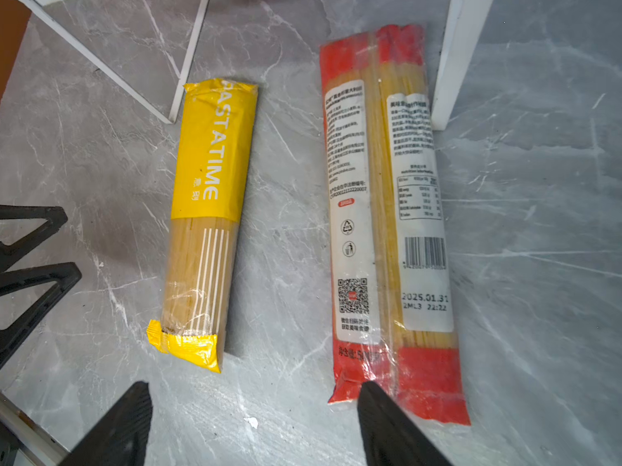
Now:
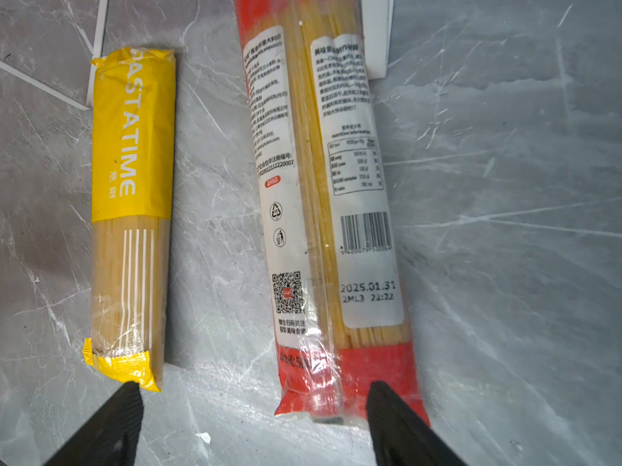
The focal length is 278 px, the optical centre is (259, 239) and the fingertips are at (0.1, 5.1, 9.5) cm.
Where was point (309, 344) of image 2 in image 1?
[370, 340]
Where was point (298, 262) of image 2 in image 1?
[365, 271]
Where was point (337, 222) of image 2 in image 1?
[401, 241]
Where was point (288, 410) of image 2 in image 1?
[343, 398]
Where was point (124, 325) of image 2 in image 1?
[196, 309]
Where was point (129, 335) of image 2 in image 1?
[201, 318]
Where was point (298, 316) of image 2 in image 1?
[362, 316]
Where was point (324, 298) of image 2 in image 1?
[387, 303]
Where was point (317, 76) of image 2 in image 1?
[391, 123]
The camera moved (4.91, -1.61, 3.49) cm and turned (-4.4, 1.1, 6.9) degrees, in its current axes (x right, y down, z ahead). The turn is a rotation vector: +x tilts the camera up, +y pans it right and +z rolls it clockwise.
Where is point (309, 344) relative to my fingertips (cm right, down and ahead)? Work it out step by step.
Match in image 1: (370, 340)
Lens distortion: small
With the camera's turn undone = (370, 340) rotated by (4.4, -1.1, -6.9) degrees = (371, 303)
Parallax in x = 371 - 309 = 62 px
Pixels from centre = 371 - 259 = 112 px
Depth = (focal length * move right - pixels from centre * move ahead) / parallax = (278 * 4.91 - 112 * 3.49) / 62 = (1364.98 - 390.88) / 62 = 974.1 / 62 = 15.7 cm
Right of the camera ≈ 2.8 cm
Down from the camera ≈ 5.5 cm
Offset = (right, down, depth) - fingertips = (2.8, 5.5, 15.7) - (0.1, 5.1, 9.5) = (2.7, 0.4, 6.2) cm
Between the fingers? no
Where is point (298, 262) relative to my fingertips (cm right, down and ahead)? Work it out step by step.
Match in image 1: (365, 271)
Lens distortion: small
With the camera's turn undone = (365, 271) rotated by (4.4, -1.1, -6.9) degrees = (360, 237)
Parallax in x = 360 - 298 = 62 px
Pixels from centre = 360 - 259 = 101 px
Depth = (focal length * move right - pixels from centre * move ahead) / parallax = (278 * 4.91 - 101 * 3.49) / 62 = (1364.98 - 352.49) / 62 = 1012.49 / 62 = 16.3 cm
Right of the camera = (x - centre x) * depth / focal length = (298 - 259) * 16.3 / 278 = 2.3 cm
Down from the camera = (y - centre y) * depth / focal length = (262 - 239) * 16.3 / 278 = 1.3 cm
Offset = (right, down, depth) - fingertips = (2.3, 1.3, 16.3) - (0.1, 5.1, 9.5) = (2.2, -3.8, 6.8) cm
Between the fingers? no
